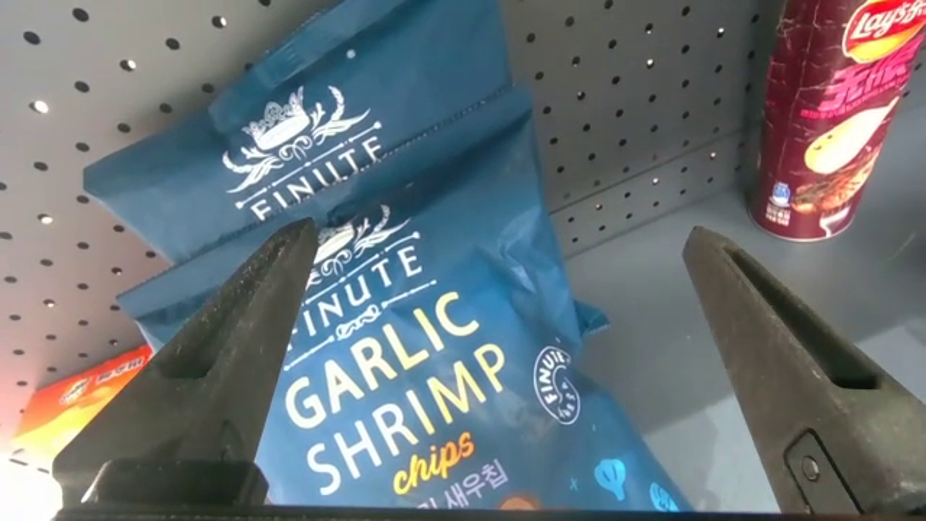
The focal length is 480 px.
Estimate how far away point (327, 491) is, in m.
0.182
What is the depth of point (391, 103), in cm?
20.9
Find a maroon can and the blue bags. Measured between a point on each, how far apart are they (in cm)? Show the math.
Maroon can: pixel (838, 117), depth ~ 26.6 cm
Blue bags: pixel (420, 333), depth ~ 18.5 cm
Difference in the image plane ~ 25.3 cm
Depth difference = 26.6 - 18.5 = 8.1 cm
Distance = sqrt(difference in the image plane**2 + depth difference**2) = sqrt(25.3**2 + 8.1**2) = 26.6 cm
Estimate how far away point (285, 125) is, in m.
0.204
